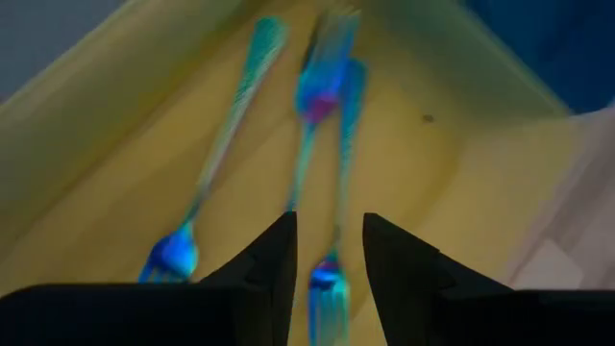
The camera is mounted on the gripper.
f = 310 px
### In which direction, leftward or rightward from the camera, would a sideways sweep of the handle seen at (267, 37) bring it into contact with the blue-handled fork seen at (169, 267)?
leftward

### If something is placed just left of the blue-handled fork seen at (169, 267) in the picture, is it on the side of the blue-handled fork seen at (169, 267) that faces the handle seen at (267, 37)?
no

